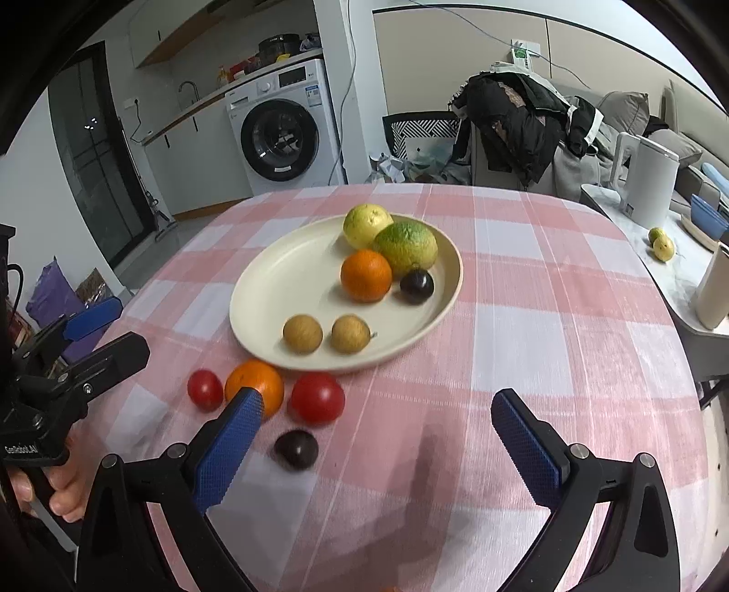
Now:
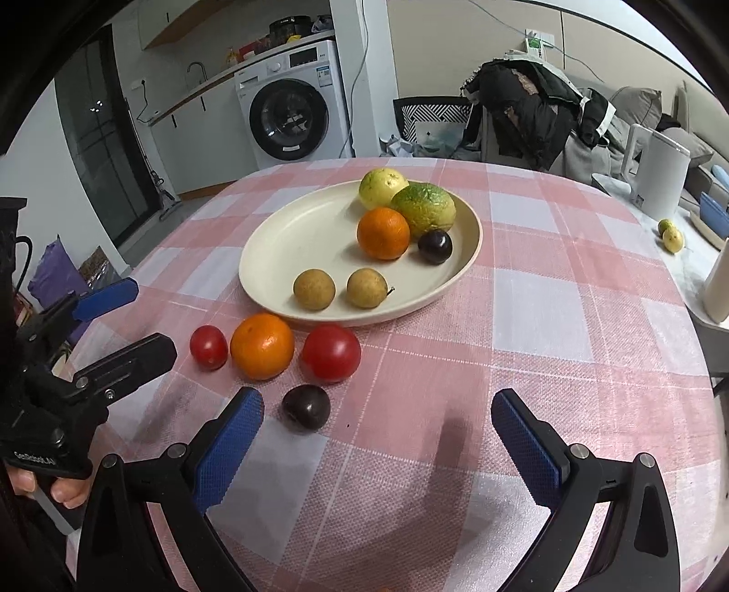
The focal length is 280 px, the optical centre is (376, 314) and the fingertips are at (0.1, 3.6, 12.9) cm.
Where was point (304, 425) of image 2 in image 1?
[295, 466]
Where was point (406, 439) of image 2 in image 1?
[389, 473]
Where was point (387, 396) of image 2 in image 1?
[370, 437]
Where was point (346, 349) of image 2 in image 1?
[331, 394]
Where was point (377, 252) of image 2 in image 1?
[361, 295]
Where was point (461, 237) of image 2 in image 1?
[444, 272]
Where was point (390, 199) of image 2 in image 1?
[373, 238]
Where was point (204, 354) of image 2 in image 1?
[201, 397]
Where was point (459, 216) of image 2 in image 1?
[441, 252]
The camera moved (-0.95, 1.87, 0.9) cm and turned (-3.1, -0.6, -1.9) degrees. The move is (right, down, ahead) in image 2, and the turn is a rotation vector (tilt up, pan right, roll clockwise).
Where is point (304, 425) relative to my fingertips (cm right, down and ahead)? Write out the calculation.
Match in image 1: (295, 466)
Lens distortion: too large to triangulate
Estimated depth: about 12.6 cm
Right of the camera: about -3.5 cm
Down from the camera: about 5.4 cm
From the fingertips = (right, down, depth) - fingertips = (-3.5, 5.4, 12.6) - (0.1, 3.6, 12.9) = (-3.6, 1.8, -0.3) cm
Would the fingertips close on that exact spot? maybe
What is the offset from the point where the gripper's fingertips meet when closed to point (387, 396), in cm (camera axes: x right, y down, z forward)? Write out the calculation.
Match in image 1: (370, 437)
Lens distortion: too large to triangulate
Estimated depth: about 14.5 cm
Right of the camera = (x - centre x) * depth / focal length = (387 - 376) * 14.5 / 280 = 0.6 cm
Down from the camera = (y - centre y) * depth / focal length = (396 - 314) * 14.5 / 280 = 4.2 cm
From the fingertips = (right, down, depth) - fingertips = (0.6, 4.2, 14.5) - (0.1, 3.6, 12.9) = (0.5, 0.6, 1.6) cm
Would the fingertips close on that exact spot? maybe
